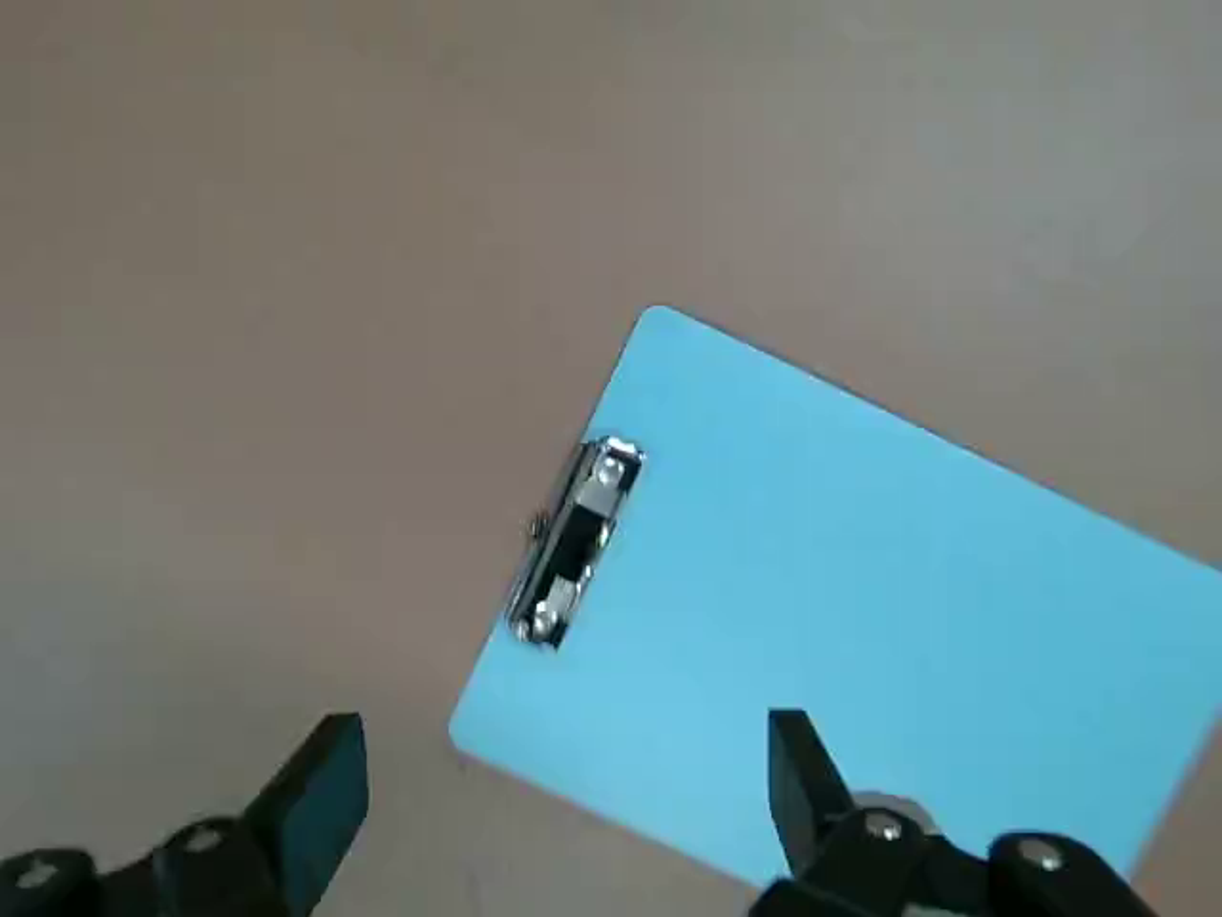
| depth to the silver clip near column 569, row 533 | 33 centimeters. |
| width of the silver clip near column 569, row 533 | 3 centimeters. |
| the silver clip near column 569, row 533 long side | 10 centimeters. |
